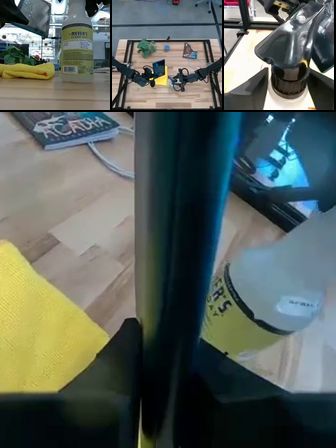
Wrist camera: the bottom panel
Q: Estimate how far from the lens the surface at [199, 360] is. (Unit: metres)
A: 0.073 m
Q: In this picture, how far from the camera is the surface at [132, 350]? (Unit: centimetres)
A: 7.9 cm
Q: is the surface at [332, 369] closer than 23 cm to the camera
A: no
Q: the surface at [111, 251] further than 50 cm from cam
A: no
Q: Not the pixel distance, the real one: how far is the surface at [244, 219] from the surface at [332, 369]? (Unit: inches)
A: 10.7 in
